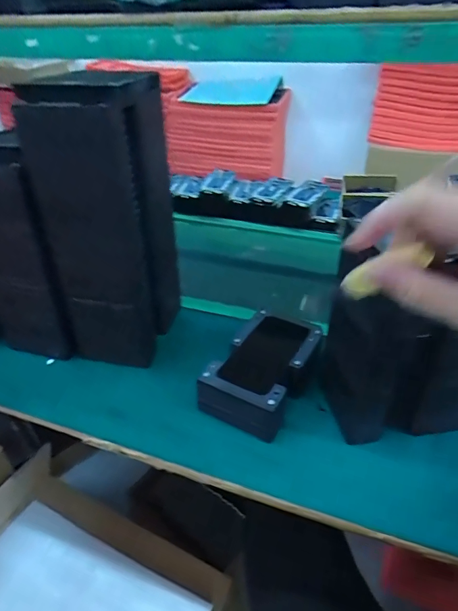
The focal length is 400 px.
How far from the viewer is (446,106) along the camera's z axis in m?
1.84

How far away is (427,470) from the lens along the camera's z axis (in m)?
0.48

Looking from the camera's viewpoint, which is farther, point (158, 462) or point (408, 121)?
point (408, 121)

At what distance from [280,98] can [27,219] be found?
1873mm

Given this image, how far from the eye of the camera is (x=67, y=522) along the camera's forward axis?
72.5 cm

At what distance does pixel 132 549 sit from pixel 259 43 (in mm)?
799

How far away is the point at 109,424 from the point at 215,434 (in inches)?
5.61

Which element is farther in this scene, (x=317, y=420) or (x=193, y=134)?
(x=193, y=134)

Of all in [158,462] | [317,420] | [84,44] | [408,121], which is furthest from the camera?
[408,121]

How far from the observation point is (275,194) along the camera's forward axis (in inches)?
42.19

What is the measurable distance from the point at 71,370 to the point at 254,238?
1.942 feet

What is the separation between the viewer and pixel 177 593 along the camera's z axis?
2.071ft

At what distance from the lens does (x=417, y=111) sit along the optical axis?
1835mm

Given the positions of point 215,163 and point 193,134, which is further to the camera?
point 215,163

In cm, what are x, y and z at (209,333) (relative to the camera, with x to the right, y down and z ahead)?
(-3.5, 4.9, 69.8)

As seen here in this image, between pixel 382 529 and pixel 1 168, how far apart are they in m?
0.59

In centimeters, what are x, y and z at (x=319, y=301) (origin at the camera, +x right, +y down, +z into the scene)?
(17.8, -0.9, 78.1)

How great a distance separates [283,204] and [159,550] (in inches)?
32.43

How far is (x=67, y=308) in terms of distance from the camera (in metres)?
0.58

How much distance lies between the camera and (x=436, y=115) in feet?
6.25

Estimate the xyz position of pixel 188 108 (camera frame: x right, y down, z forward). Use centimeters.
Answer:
(-18.7, -90.1, 182.9)

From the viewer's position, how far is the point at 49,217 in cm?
50.2

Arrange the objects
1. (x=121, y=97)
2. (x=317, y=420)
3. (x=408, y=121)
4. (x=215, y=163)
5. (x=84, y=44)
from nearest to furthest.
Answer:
(x=121, y=97) < (x=317, y=420) < (x=84, y=44) < (x=408, y=121) < (x=215, y=163)
